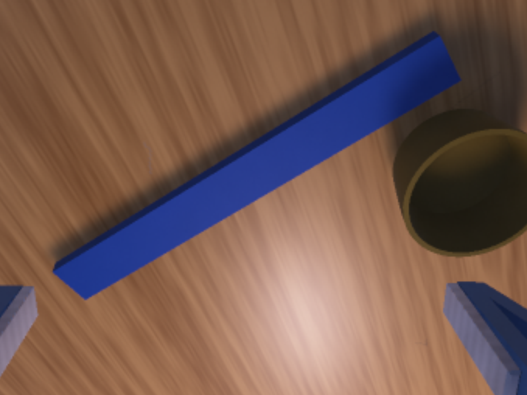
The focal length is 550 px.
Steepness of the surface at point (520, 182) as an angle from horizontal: 81°
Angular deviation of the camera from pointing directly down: 35°
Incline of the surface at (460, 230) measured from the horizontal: 81°
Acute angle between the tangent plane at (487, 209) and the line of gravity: 11°
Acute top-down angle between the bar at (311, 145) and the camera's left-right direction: 32°
